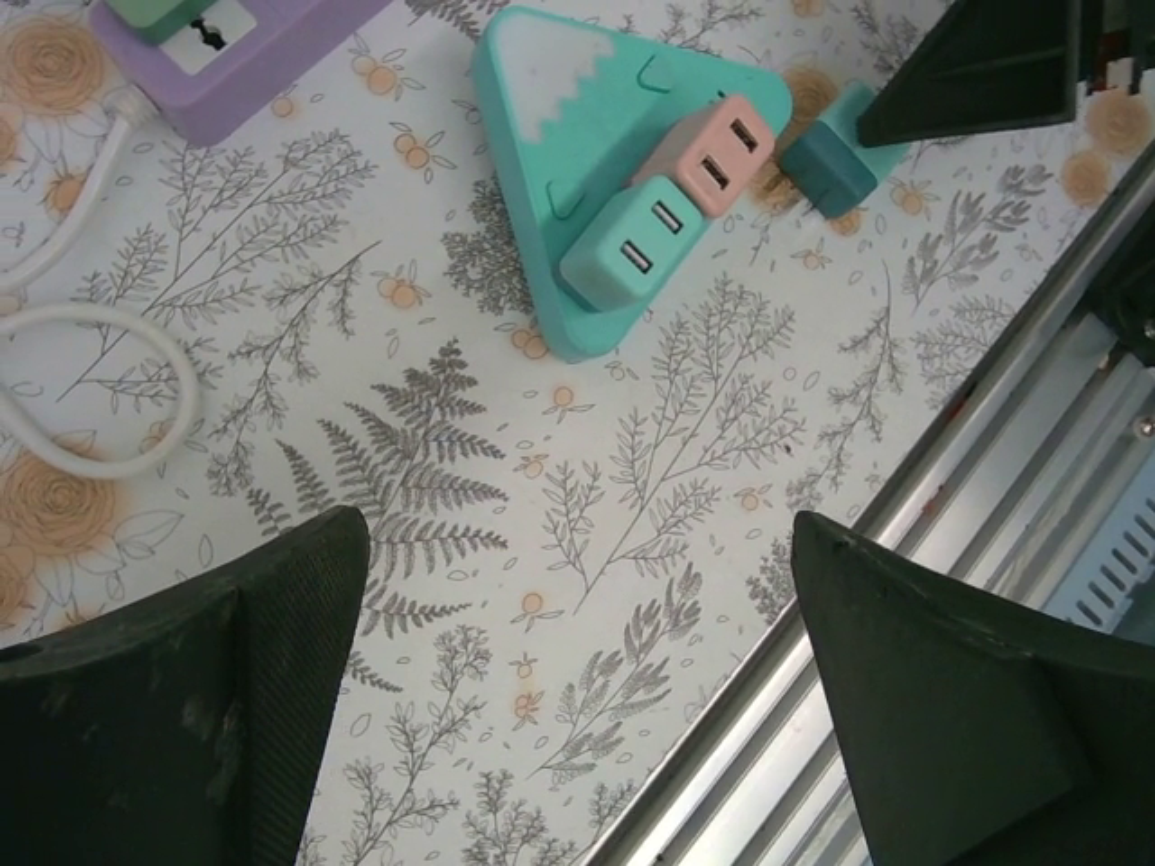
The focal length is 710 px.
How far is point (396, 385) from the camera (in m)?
0.296
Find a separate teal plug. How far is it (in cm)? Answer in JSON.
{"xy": [831, 166], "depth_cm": 31.3}
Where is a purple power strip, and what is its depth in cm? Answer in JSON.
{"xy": [255, 55], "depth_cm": 26.7}
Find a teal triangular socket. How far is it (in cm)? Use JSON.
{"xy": [544, 109], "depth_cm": 27.0}
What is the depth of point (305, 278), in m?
0.292
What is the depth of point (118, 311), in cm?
27.4
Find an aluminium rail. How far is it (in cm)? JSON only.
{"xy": [957, 469], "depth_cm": 34.1}
